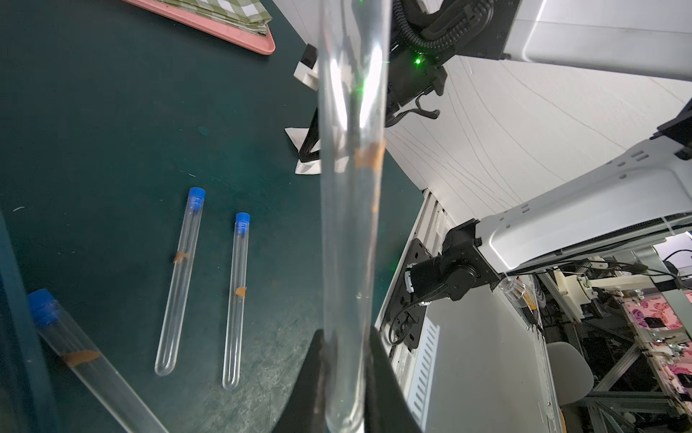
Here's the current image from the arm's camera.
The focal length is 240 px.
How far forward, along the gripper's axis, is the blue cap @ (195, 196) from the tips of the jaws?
6.7 inches.
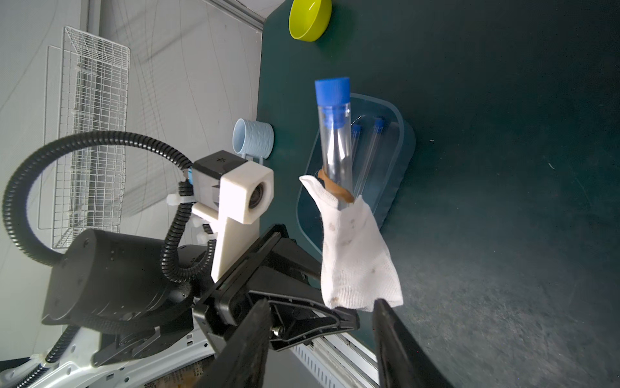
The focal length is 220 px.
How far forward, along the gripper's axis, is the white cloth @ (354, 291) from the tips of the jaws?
1.0 inches.
